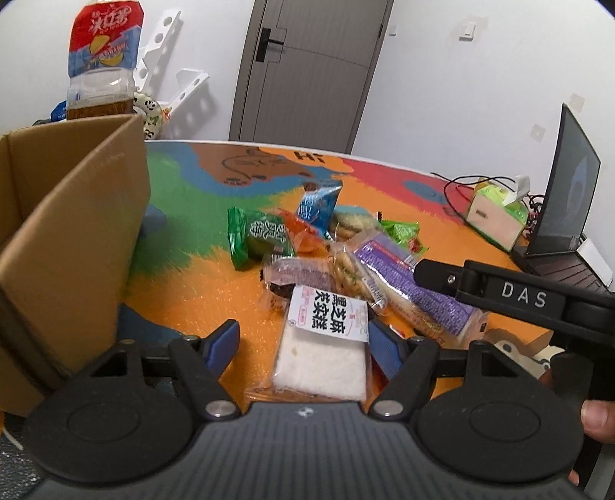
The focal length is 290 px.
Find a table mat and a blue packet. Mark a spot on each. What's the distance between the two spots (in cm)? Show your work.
Table mat: at (200, 292), depth ≈ 18.7 cm
Blue packet: at (317, 204), depth ≈ 25.1 cm
Difference in the image plane ≈ 10.9 cm
Depth difference = 25.1 - 18.7 = 6.4 cm
Total distance = √(difference in the image plane² + depth difference²) = √(10.9² + 6.4²) = 12.6 cm
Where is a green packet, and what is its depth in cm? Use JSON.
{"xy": [256, 237], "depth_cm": 20.6}
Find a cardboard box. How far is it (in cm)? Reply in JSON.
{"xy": [73, 235], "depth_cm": 8.2}
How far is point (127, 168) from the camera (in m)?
0.150
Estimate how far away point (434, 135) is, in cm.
116.5
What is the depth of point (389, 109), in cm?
149.3
